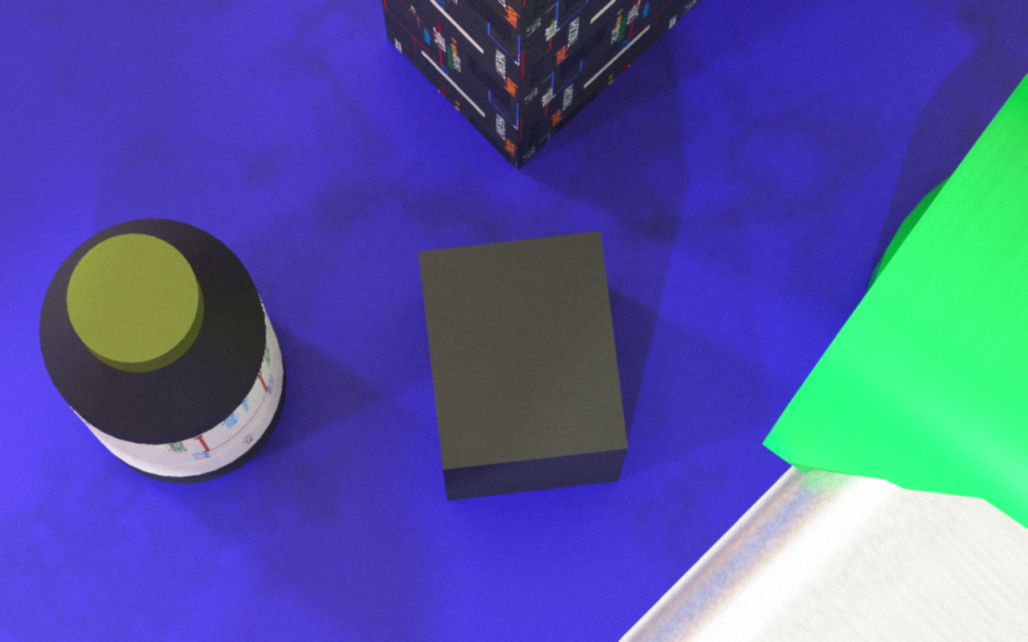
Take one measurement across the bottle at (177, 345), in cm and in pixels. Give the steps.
Actual span: about 5.2 cm
Edges: (65, 401), (262, 303)
Span in the image = sqrt((262 - 65)^2 + (401 - 303)^2) = 220 px
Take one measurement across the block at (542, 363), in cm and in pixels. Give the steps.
Actual span: about 4.6 cm
Edges: (432, 376), (615, 355)
Span in the image = sqrt((615 - 432)^2 + (376 - 355)^2) = 184 px
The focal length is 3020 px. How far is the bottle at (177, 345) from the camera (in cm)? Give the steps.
Depth = focal length * actual span / span in the image = 3020 * 5.2 / 220 = 71.4 cm
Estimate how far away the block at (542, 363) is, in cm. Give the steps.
Depth = focal length * actual span / span in the image = 3020 * 4.6 / 184 = 75.5 cm
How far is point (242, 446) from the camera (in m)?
0.776
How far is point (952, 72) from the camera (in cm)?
82.1
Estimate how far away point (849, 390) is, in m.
0.450
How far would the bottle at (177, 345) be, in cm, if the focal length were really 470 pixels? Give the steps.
Depth = focal length * actual span / span in the image = 470 * 5.2 / 220 = 11.1 cm
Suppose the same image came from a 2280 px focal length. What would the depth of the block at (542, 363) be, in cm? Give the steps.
Depth = focal length * actual span / span in the image = 2280 * 4.6 / 184 = 57.0 cm
